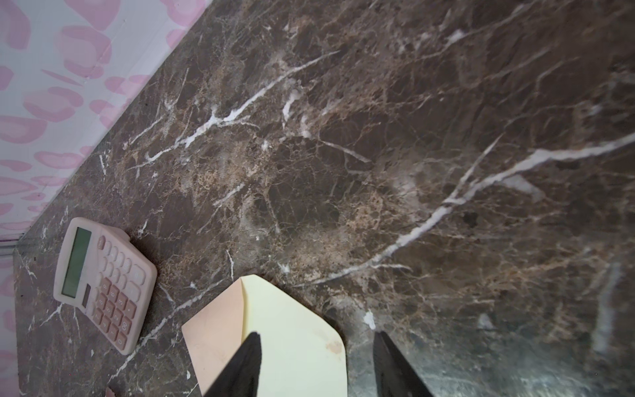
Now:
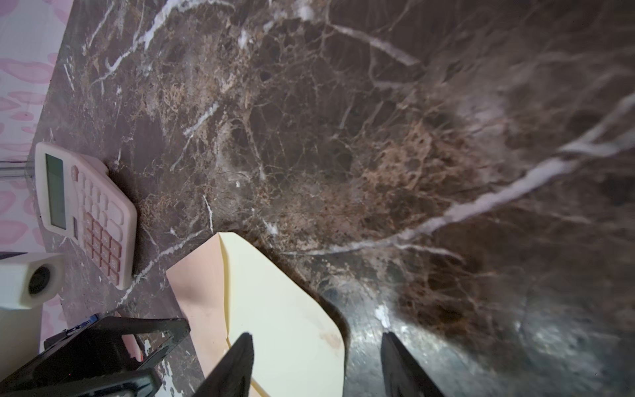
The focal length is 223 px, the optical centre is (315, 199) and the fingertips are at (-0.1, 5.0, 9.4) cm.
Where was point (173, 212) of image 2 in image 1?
[195, 268]
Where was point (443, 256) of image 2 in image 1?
[400, 269]
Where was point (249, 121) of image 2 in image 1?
[268, 194]
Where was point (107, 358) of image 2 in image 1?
out of view
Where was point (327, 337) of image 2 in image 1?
[331, 346]
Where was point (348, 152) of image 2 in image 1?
[336, 210]
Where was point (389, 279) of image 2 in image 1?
[370, 291]
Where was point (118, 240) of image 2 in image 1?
[135, 300]
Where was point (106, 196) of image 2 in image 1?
[130, 260]
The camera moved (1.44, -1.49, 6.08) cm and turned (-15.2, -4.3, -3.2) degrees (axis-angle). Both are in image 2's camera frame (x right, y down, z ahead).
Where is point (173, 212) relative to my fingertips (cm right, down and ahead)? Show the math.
Same point in image 1: (195, 268)
Lens distortion: small
Corrected for the turn = (195, 268) rotated by (15.2, 4.3, 3.2) degrees = (218, 200)
Disparity in x = 218 − 173 = 45 px
Pixels from centre = 218 − 315 = -97 px
Depth = (focal length × move right − pixels from centre × move ahead) / disparity = (223 × 1.44 − (-97) × 6.08) / 45 = (321.12 − (-589.76)) / 45 = 910.88 / 45 = 20.2 cm
Right of the camera = (x − centre x) × depth / focal length = (173 − 315) × 20.2 / 223 = -12.9 cm
Down from the camera = (y − centre y) × depth / focal length = (212 − 199) × 20.2 / 223 = 1.2 cm
Offset = (right, down, depth) − fingertips = (-12.9, 1.2, 20.2) − (-0.1, 5.0, 9.4) = (-12.8, -3.8, 10.8) cm
Between the fingers? no
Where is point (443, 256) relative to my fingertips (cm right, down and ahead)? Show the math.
Same point in image 1: (400, 269)
Lens distortion: small, but non-square pixels can throw off triangulation
Depth by eye ≈ 9.2 cm
Right of the camera ≈ 5.3 cm
Down from the camera ≈ 2.2 cm
Offset = (right, down, depth) − fingertips = (5.3, 2.2, 9.2) − (-0.1, 5.0, 9.4) = (5.4, -2.8, -0.2) cm
Between the fingers? no
